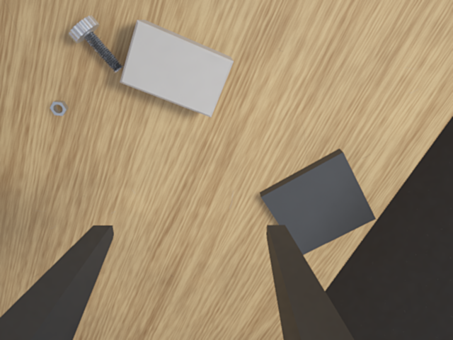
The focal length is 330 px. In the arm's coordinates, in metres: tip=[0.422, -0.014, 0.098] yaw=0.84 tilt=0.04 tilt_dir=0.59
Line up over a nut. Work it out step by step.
Nut: pixel (55, 110)
Going straight down, the gripper lands at: (200, 109)
Error right in the picture ≈ -0.103 m
Error up in the picture ≈ 0.001 m
Picture right, in the arm's axes = (cos(yaw), sin(yaw)) = (cos(0.84), sin(0.84)) = (0.667, 0.745)
Picture up, in the arm's axes = (-sin(yaw), cos(yaw)) = (-0.745, 0.667)
Move = error right · picture right + error up · picture up = -0.103 · (0.667, 0.745) + 0.001 · (-0.745, 0.667) = (-0.069, -0.076) m
Target = tip + move = (0.422, -0.014) + (-0.069, -0.076) = (0.353, -0.090) m
Distance to move = √((-0.069)² + (-0.076)²) = 0.103 m
Lined up before the move (within 0.02 m)? 0.103 ≥ 0.02, so no
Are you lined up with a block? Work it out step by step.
Block: pixel (175, 68)
Going straight down, the gripper lands at: (200, 109)
Error right in the picture ≈ -0.014 m
Error up in the picture ≈ 0.033 m
Picture right, in the arm's axes = (cos(yaw), sin(yaw)) = (cos(0.84), sin(0.84)) = (0.667, 0.745)
Picture up, in the arm's axes = (-sin(yaw), cos(yaw)) = (-0.745, 0.667)
Move = error right · picture right + error up · picture up = -0.014 · (0.667, 0.745) + 0.033 · (-0.745, 0.667) = (-0.034, 0.012) m
Target = tip + move = (0.422, -0.014) + (-0.034, 0.012) = (0.388, -0.002) m
Distance to move = √((-0.034)² + 0.012²) = 0.036 m
Lined up (within 0.02 m)? 0.036 ≥ 0.02, so no
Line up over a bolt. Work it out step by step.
Bolt: pixel (89, 34)
Going straight down, the gripper lands at: (200, 109)
Error right in the picture ≈ -0.067 m
Error up in the picture ≈ 0.051 m
Picture right, in the arm's axes = (cos(yaw), sin(yaw)) = (cos(0.84), sin(0.84)) = (0.667, 0.745)
Picture up, in the arm's axes = (-sin(yaw), cos(yaw)) = (-0.745, 0.667)
Move = error right · picture right + error up · picture up = -0.067 · (0.667, 0.745) + 0.051 · (-0.745, 0.667) = (-0.083, -0.016) m
Target = tip + move = (0.422, -0.014) + (-0.083, -0.016) = (0.339, -0.030) m
Distance to move = √((-0.083)² + (-0.016)²) = 0.085 m
Lined up before the move (within 0.02 m)? 0.085 ≥ 0.02, so no
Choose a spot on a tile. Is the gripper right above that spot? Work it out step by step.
Tile: pixel (319, 202)
Going straight down, the gripper lands at: (200, 109)
Error right in the picture ≈ 0.097 m
Error up in the picture ≈ -0.075 m
Picture right, in the arm's axes = (cos(yaw), sin(yaw)) = (cos(0.84), sin(0.84)) = (0.667, 0.745)
Picture up, in the arm's axes = (-sin(yaw), cos(yaw)) = (-0.745, 0.667)
Move = error right · picture right + error up · picture up = 0.097 · (0.667, 0.745) + (-0.075) · (-0.745, 0.667) = (0.121, 0.022) m
Target = tip + move = (0.422, -0.014) + (0.121, 0.022) = (0.543, 0.008) m
Distance to move = √(0.121² + 0.022²) = 0.123 m
Lined up (within 0.02 m)? 0.123 ≥ 0.02, so no
